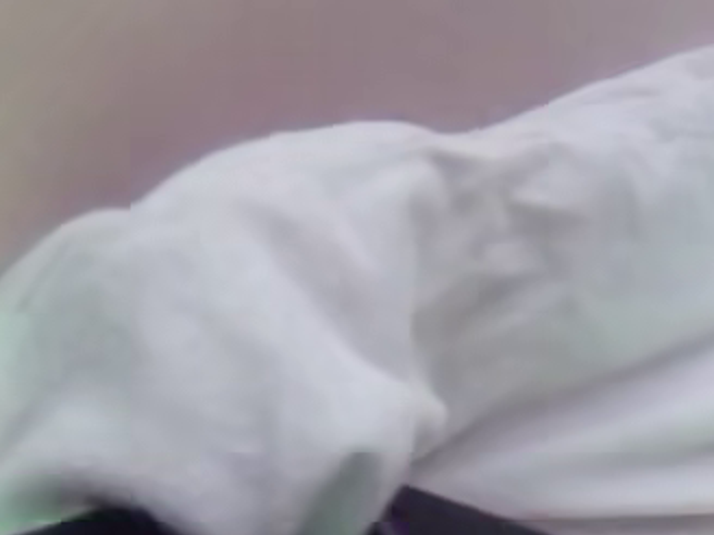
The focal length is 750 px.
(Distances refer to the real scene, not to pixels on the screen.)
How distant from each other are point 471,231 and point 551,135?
0.03 metres

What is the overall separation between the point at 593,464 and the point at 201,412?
0.10m

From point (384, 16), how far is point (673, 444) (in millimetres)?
112

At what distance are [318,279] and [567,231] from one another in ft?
0.21

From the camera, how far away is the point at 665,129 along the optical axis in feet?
0.54

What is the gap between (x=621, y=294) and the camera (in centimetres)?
15.3

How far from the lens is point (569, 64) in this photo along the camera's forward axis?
0.544 feet

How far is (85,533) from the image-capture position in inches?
2.87

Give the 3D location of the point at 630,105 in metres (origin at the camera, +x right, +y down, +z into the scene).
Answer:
(0.065, -0.038, 0.167)

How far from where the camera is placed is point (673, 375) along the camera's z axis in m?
0.16

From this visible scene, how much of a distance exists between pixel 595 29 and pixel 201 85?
9.8 cm

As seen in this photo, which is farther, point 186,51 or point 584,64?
point 584,64

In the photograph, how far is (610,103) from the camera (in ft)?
0.55

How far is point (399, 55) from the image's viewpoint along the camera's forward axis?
14.7 cm

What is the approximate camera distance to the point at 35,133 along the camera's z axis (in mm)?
118

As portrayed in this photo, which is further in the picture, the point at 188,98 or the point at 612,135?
the point at 612,135

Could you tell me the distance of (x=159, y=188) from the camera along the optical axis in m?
0.12

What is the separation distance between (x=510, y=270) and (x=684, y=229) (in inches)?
1.93

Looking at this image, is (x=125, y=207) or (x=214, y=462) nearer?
(x=214, y=462)

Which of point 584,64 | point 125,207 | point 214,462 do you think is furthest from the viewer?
point 584,64

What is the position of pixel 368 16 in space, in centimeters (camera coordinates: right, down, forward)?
(0.3, -5.0, 14.5)

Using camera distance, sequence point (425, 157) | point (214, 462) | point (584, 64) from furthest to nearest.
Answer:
1. point (584, 64)
2. point (425, 157)
3. point (214, 462)

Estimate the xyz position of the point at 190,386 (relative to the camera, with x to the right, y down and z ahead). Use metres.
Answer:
(-0.020, 0.014, 0.087)
